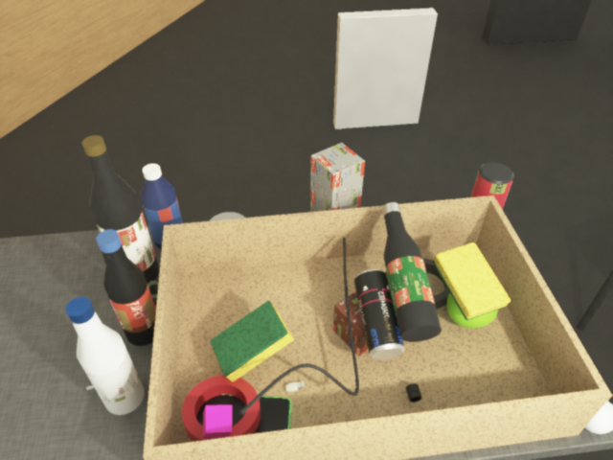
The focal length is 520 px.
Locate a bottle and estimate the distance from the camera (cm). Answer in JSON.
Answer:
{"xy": [127, 290], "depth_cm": 76.9}

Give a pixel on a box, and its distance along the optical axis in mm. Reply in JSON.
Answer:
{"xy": [335, 179], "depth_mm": 912}

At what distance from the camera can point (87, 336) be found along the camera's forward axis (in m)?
0.660

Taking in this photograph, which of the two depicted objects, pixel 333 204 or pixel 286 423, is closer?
pixel 286 423

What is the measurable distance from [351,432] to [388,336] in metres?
0.157

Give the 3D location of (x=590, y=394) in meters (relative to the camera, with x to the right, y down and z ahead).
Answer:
(0.371, 0.215, 0.675)

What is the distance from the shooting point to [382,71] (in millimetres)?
2660

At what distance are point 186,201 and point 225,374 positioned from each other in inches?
69.96

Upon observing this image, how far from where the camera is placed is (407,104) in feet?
9.257

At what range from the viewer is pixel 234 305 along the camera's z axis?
0.923 meters

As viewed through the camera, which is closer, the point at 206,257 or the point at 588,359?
the point at 588,359

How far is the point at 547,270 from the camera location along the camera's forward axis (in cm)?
214.3

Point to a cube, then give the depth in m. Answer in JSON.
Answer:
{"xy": [216, 422], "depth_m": 0.683}

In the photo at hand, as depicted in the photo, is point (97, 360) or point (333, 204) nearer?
point (97, 360)

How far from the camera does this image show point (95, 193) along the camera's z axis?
813 millimetres

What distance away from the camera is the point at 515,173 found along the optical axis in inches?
102.22

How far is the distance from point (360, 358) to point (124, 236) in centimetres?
44.0

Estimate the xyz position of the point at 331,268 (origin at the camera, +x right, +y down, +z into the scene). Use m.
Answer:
(0.048, 0.074, 0.983)

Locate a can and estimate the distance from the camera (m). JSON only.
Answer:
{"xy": [378, 314], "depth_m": 0.774}

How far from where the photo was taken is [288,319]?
90.1cm

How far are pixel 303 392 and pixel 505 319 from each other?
377mm
